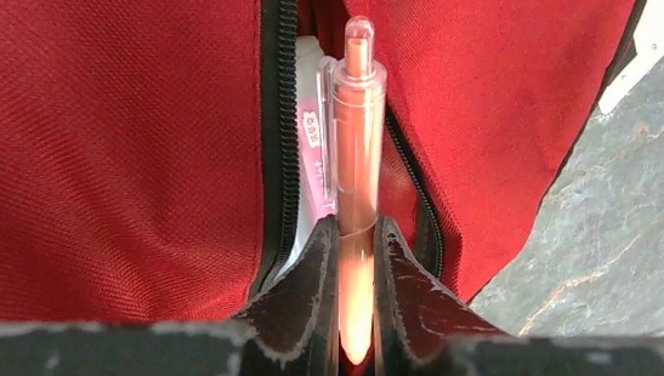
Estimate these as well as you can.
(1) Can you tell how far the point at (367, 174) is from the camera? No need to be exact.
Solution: ~121 millimetres
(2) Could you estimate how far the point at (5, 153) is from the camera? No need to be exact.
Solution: ~106 millimetres
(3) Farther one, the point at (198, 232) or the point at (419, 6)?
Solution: the point at (419, 6)
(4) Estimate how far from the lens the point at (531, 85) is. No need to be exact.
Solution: ~268 millimetres
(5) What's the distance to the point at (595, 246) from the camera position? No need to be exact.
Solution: ~473 millimetres
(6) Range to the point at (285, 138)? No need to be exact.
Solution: ~130 millimetres
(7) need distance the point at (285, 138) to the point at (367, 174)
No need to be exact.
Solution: ~23 millimetres
